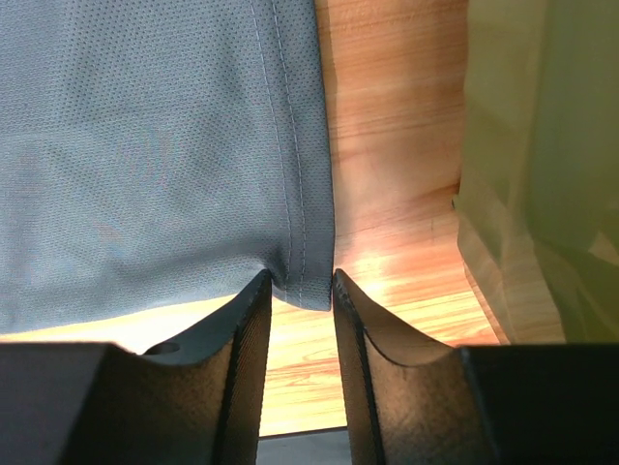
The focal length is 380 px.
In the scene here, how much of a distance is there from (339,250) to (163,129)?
8.4 cm

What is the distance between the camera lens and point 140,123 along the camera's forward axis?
0.411 ft

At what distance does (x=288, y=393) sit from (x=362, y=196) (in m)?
0.137

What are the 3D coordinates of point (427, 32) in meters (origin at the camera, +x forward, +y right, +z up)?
(0.116, 0.038, 0.062)

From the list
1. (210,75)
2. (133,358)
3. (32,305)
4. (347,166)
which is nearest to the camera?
(133,358)

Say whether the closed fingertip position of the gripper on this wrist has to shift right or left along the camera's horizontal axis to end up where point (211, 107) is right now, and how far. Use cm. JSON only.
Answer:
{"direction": "left", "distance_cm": 3.0}

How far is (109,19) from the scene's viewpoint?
10.8 centimetres

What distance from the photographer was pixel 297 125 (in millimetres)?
127

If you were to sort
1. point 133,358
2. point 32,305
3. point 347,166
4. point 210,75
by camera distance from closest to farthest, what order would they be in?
point 133,358, point 210,75, point 347,166, point 32,305

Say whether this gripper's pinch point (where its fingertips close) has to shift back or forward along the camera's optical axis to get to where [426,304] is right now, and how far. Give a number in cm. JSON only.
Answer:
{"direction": "forward", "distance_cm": 3.3}

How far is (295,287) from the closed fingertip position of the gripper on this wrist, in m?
0.013

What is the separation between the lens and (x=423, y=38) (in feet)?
0.382

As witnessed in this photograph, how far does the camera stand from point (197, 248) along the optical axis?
15.3 cm

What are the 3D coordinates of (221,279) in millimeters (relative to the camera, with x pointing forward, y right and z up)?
(159, -35, -21)

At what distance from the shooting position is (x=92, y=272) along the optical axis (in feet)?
0.521

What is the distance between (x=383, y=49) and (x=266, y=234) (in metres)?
0.079

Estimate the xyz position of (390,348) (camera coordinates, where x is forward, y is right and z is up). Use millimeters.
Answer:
(77, 17, -24)

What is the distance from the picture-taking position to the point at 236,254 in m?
0.154

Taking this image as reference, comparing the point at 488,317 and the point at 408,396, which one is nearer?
the point at 408,396

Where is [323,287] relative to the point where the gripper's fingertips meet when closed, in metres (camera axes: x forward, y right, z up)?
(0.012, 0.009, -0.004)

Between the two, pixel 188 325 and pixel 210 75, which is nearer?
pixel 210 75

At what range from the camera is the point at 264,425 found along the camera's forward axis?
24.0 cm

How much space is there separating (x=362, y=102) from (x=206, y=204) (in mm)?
68

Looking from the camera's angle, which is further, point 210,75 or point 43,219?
point 43,219

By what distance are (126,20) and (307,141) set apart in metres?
0.065

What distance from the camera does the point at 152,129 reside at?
0.126 m
